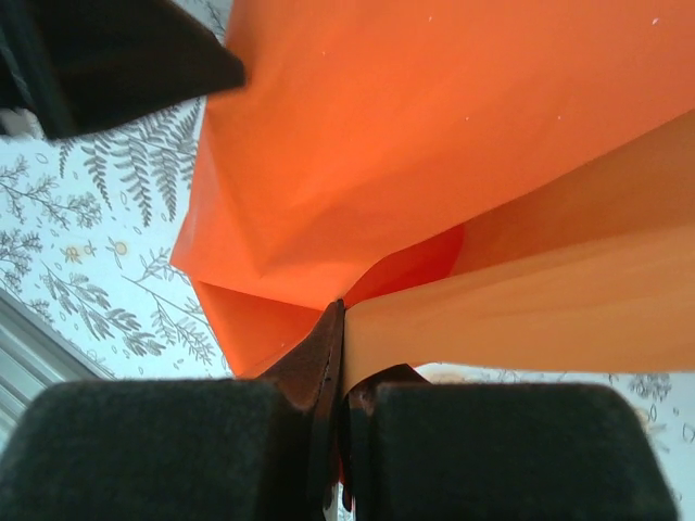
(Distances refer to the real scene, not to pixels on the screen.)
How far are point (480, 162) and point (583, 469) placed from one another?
163 mm

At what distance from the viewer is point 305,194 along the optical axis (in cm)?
20.0

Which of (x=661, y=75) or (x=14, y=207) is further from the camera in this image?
(x=14, y=207)

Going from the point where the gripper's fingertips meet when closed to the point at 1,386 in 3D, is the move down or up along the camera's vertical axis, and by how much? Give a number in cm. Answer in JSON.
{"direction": "down", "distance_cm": 8.3}

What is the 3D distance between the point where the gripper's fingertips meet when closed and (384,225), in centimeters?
5.7

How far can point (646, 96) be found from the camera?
6.26 inches

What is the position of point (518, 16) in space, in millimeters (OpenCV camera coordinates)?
(64, -93, 162)

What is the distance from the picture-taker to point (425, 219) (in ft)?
0.62

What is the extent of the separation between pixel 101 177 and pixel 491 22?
9.65 inches

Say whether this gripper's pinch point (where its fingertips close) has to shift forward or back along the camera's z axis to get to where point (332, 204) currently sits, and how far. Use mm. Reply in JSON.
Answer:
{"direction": "forward", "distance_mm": 46}

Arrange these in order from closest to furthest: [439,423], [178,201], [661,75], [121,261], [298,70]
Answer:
1. [439,423]
2. [661,75]
3. [298,70]
4. [178,201]
5. [121,261]

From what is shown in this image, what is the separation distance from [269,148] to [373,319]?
0.12 m

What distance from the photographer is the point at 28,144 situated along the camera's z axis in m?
0.29

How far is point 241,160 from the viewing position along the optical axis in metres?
0.21

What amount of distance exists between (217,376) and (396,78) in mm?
208

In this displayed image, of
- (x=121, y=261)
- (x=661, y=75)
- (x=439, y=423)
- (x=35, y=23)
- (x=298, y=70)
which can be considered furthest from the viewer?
(x=121, y=261)

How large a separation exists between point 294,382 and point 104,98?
0.442 feet

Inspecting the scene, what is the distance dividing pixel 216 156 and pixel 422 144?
3.95 inches

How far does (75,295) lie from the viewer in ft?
0.98

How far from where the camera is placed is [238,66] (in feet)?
0.63

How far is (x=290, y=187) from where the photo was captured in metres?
0.20

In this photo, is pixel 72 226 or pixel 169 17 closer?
pixel 169 17

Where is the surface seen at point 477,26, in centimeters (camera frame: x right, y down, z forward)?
(5.1, -9.2, 16.8)

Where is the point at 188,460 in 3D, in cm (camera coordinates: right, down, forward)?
(-1.1, 1.4, 3.0)

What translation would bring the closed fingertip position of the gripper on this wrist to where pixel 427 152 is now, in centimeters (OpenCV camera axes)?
(3.5, -6.5, 3.3)

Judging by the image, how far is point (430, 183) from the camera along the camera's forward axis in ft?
0.61

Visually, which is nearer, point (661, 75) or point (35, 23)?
point (35, 23)
